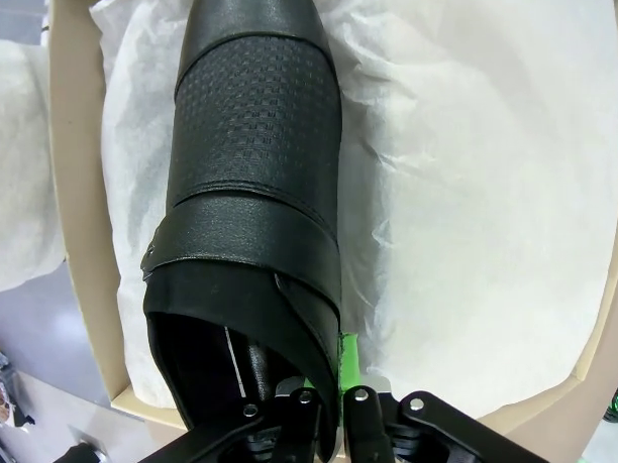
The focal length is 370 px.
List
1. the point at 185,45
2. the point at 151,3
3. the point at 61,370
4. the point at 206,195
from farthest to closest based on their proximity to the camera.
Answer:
the point at 61,370
the point at 151,3
the point at 185,45
the point at 206,195

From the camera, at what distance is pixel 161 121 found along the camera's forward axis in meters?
0.201

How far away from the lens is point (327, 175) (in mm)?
126

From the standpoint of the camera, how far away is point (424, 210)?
16.5 centimetres

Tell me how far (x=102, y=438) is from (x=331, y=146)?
9.133 ft

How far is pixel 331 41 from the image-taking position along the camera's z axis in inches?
5.92

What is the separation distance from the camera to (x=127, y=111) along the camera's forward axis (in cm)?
19.9

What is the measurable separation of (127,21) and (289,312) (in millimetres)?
229

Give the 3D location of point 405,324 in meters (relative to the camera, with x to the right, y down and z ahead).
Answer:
(0.049, 0.047, 0.179)

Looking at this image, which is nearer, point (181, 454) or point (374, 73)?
point (181, 454)

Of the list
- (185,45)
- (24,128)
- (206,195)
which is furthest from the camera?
(24,128)

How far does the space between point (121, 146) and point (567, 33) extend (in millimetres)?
288

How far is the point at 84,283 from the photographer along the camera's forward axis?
0.228m

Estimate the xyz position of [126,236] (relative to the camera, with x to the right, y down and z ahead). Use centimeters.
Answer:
(-11.7, 0.3, 21.6)

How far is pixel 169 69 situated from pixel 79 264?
14.8cm

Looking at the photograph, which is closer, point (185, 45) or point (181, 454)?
point (181, 454)

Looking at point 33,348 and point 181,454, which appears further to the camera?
point 33,348

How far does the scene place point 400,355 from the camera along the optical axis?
0.184 metres

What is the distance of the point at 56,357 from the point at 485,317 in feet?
8.260

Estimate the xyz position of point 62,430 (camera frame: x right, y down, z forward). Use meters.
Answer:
(-1.963, 1.565, 2.111)

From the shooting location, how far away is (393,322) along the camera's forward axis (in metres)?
0.177

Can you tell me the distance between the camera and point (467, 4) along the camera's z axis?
13.8cm

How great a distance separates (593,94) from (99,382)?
2.419m
